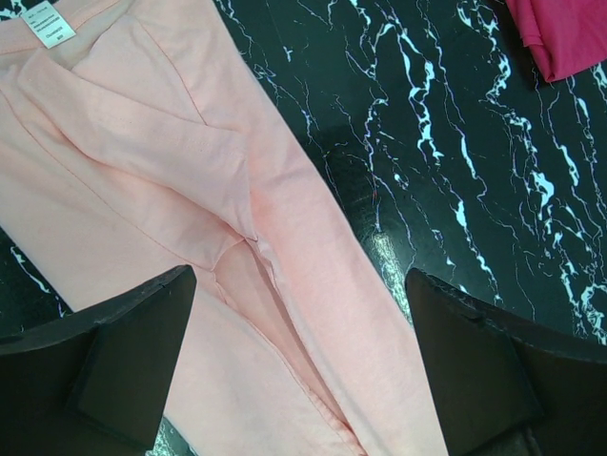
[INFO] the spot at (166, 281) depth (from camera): 0.124 m
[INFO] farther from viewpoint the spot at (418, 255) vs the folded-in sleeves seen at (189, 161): The spot at (418, 255)
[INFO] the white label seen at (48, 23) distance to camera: 0.303 m
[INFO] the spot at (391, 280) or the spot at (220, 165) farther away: The spot at (391, 280)
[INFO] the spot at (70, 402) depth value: 0.072 m
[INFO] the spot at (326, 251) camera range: 0.350 m
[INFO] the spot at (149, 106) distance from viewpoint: 0.314 m
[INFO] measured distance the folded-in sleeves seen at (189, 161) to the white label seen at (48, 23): 0.159 m
